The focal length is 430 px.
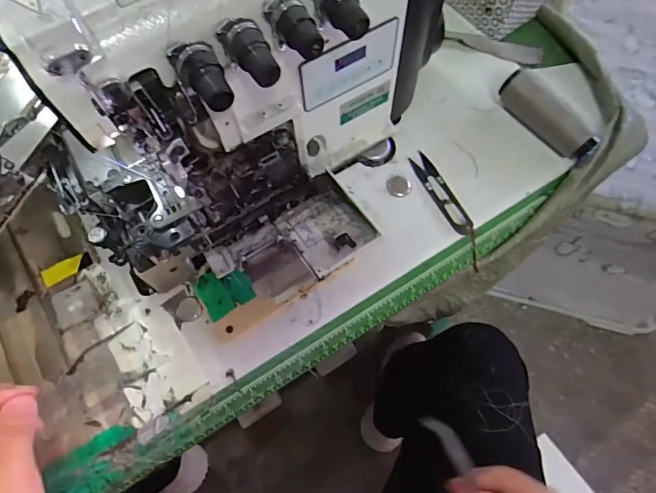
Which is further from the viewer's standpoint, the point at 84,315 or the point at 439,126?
the point at 439,126

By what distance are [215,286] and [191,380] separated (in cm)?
8.5

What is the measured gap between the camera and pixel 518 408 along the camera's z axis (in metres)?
0.544

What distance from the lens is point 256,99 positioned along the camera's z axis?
333 mm

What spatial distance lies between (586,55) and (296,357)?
457 millimetres

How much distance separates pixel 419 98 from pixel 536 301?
36.11 inches

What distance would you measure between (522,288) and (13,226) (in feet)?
3.876

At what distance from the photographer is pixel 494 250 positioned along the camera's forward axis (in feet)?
1.492

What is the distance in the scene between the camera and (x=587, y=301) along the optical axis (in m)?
1.108

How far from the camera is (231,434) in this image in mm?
1061

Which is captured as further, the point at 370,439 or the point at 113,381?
the point at 370,439

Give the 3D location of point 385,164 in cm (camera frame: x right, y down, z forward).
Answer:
(6.1, -8.7, 46.0)

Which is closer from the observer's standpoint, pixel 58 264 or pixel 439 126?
pixel 58 264

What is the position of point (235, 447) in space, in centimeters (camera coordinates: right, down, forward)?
(-22.6, 49.0, 105.7)

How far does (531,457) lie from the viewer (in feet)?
1.812

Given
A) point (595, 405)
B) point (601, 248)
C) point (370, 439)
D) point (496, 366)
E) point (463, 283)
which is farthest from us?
point (595, 405)

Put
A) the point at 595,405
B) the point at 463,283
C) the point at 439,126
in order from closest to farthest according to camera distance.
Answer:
1. the point at 439,126
2. the point at 463,283
3. the point at 595,405

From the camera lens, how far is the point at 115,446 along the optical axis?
0.361 meters

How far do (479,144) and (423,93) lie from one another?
88 mm

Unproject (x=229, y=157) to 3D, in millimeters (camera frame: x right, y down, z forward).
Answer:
(-83, -76, 367)

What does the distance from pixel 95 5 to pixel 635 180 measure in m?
0.883

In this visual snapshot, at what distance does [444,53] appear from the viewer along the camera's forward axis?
1.650 feet

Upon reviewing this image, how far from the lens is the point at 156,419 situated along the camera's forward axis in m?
0.369
